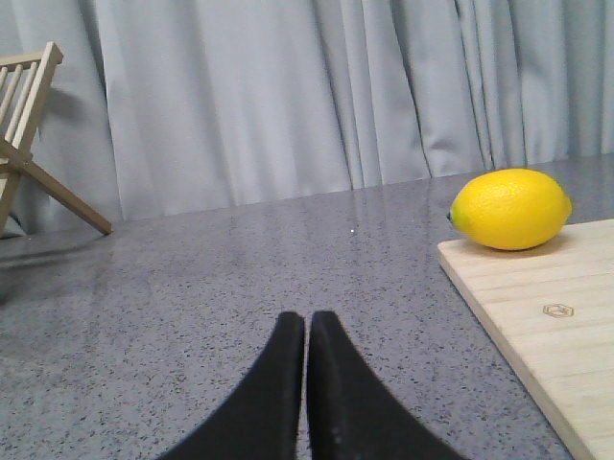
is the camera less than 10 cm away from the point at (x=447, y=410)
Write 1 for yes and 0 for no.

0

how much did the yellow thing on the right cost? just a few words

can't tell from a photo

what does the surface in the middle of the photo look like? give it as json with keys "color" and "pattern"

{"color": "gray", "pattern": "speckled"}

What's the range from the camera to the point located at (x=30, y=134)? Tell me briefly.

Depth: 55.5 cm.

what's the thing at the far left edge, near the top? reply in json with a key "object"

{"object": "slatted wooden rack"}

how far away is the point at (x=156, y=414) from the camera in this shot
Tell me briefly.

The depth is 28.2 cm.

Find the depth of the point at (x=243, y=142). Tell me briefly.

I'd estimate 73.1 cm.

